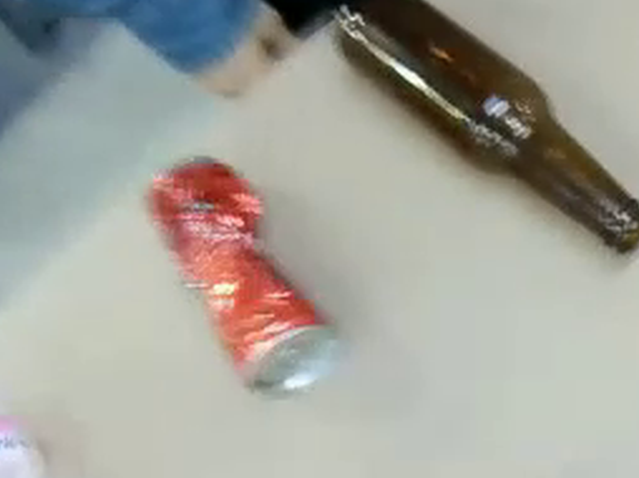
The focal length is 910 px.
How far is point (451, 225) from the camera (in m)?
0.47
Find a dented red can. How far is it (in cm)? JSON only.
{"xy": [235, 270], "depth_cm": 45.5}
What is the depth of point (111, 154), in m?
1.75
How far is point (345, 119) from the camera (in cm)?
50.4
